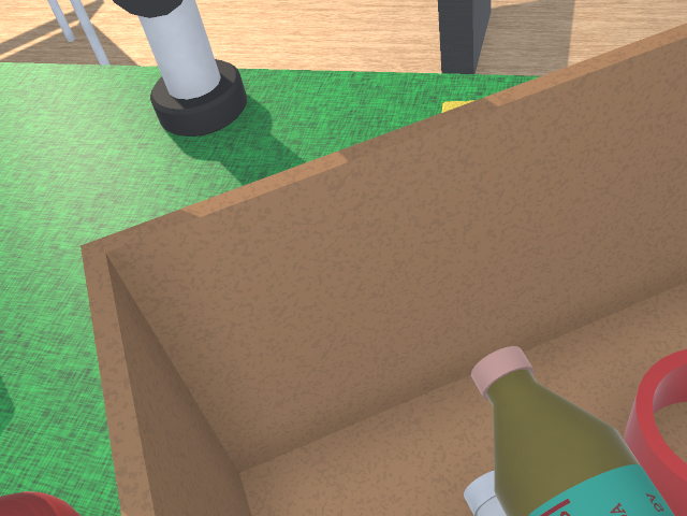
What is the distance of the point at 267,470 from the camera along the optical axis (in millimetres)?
450

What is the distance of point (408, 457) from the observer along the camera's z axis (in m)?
0.441

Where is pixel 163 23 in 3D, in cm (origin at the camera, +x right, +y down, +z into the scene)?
(-16.7, -21.8, 63.9)

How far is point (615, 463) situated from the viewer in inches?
11.78

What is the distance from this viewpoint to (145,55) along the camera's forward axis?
223.9cm

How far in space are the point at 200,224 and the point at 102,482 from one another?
10.05 inches

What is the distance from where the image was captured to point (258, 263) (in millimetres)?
330

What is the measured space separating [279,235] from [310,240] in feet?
0.056

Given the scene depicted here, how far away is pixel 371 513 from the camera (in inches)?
16.56

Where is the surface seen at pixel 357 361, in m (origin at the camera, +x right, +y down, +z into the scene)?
(0.009, 0.063, 0.415)

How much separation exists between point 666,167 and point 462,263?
0.132 m

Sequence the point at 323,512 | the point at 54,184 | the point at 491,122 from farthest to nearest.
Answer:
the point at 54,184, the point at 323,512, the point at 491,122

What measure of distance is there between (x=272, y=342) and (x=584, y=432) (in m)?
0.164

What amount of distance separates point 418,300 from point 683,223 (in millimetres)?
188

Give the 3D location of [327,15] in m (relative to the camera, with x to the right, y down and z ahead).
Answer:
(-0.051, -0.786, 2.230)

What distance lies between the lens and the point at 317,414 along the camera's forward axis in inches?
17.24

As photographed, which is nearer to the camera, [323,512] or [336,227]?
[336,227]

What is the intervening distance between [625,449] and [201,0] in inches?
95.88

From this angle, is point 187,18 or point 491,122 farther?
point 187,18

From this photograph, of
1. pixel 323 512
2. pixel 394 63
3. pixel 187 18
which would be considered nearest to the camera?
pixel 323 512

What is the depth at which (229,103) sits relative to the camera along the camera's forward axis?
27.67 inches

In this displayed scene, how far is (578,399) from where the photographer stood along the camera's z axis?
45.0cm
